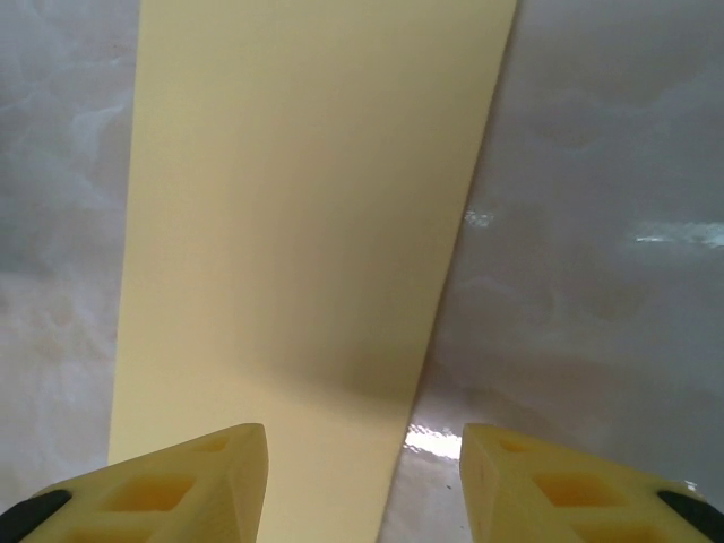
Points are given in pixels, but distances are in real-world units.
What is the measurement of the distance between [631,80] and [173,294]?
0.393ft

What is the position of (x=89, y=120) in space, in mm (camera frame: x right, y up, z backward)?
(-78, 45, -126)

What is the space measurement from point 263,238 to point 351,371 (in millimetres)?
40

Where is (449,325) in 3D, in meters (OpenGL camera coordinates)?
(0.020, -0.011, -0.100)

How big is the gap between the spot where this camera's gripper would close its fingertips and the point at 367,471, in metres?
0.025

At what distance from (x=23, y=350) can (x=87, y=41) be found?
0.350ft

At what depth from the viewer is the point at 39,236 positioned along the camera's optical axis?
14.2cm

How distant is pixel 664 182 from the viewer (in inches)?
3.19

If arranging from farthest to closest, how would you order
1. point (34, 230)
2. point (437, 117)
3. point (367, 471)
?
point (34, 230)
point (367, 471)
point (437, 117)

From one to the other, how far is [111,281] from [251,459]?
0.272ft

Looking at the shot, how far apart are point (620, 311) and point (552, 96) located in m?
0.044

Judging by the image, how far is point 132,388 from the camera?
0.139m

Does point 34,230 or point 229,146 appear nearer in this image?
point 229,146

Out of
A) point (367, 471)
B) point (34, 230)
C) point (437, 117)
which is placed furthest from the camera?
point (34, 230)

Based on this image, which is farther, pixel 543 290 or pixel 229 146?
pixel 229 146

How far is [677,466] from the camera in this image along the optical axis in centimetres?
8.8

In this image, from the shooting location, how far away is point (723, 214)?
79 mm

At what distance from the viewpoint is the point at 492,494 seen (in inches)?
2.87

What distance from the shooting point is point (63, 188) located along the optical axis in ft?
0.441

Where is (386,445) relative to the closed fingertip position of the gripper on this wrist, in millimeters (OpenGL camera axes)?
(5, -7, -17)

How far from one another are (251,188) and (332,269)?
29 millimetres

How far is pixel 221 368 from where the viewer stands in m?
0.125

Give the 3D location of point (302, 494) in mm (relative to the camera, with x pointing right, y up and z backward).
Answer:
(-17, -61, -123)

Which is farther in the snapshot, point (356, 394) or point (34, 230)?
point (34, 230)

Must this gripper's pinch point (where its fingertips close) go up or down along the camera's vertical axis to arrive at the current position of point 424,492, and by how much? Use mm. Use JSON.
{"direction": "down", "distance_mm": 18}

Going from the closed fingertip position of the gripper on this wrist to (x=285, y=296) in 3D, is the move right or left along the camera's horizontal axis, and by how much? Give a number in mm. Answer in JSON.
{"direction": "left", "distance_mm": 20}

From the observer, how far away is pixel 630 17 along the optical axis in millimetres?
79
